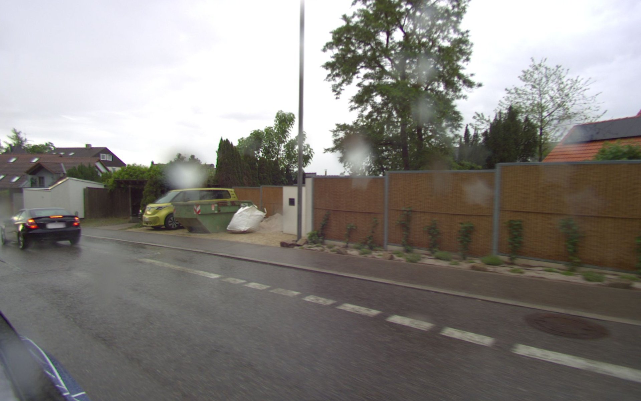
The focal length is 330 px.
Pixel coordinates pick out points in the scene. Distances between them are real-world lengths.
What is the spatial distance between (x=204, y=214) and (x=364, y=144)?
392 inches

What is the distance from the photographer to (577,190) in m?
5.86

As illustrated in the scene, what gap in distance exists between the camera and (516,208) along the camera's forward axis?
6464 millimetres

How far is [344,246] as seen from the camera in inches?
352

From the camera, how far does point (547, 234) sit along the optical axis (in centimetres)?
615

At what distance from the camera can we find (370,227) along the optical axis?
868 cm

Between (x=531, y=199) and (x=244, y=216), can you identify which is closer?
(x=531, y=199)

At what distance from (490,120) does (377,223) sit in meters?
19.9

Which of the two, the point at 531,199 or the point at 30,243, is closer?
the point at 531,199

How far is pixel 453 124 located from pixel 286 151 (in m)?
14.7

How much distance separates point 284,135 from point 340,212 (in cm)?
2491

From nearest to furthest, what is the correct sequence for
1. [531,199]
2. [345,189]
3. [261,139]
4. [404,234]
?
[531,199]
[404,234]
[345,189]
[261,139]

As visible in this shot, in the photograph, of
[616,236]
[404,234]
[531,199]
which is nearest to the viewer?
[616,236]

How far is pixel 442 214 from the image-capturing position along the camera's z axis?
293 inches

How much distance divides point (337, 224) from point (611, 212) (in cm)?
580

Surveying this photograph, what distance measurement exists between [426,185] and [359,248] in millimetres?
2270

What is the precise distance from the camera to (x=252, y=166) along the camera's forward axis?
25347mm

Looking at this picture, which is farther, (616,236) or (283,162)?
(283,162)

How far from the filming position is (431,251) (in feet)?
25.0

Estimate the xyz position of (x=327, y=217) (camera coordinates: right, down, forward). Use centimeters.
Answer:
(33, 51, 962)

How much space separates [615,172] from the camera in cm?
550

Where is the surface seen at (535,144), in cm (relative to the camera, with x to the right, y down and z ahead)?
(1504, -365, 2281)

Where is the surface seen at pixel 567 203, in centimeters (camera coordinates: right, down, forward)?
(448, 7, 594)
